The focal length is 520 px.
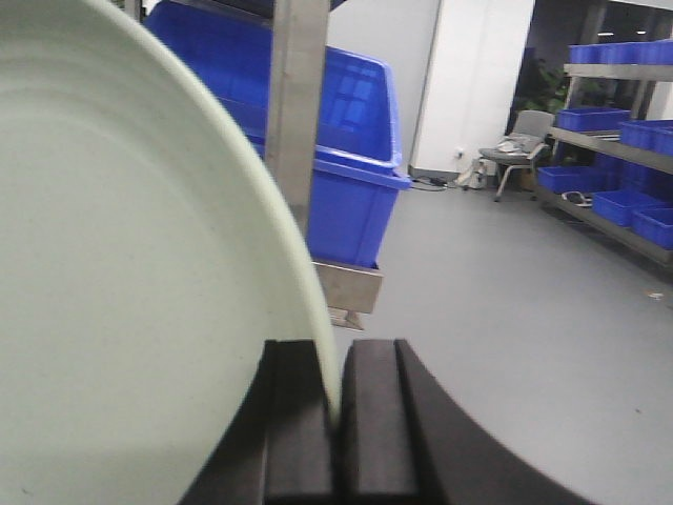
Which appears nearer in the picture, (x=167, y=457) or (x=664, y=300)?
(x=167, y=457)

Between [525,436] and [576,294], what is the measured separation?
131.3 centimetres

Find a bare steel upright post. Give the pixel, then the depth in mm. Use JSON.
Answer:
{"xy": [297, 95], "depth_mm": 619}

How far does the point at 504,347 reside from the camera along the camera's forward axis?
2.140 m

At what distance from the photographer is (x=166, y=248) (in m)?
0.147

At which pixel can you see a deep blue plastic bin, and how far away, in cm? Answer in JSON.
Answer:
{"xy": [352, 138], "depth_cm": 101.9}

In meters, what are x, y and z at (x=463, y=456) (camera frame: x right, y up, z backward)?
(0.017, -0.030, -0.070)

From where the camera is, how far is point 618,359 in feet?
6.896

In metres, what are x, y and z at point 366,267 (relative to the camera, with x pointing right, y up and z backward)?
(0.046, -0.049, -0.782)

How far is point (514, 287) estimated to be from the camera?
275.0cm

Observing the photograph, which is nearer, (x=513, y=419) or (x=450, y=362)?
(x=513, y=419)

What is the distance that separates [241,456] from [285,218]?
0.049 meters

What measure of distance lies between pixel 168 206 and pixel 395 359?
7.7cm

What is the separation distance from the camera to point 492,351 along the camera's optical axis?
210.7 centimetres

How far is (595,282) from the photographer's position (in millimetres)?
2880

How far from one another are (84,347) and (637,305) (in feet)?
9.638

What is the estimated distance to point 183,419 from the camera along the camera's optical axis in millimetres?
152

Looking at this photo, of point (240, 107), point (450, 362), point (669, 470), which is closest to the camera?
point (240, 107)

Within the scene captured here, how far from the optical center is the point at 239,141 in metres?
0.110
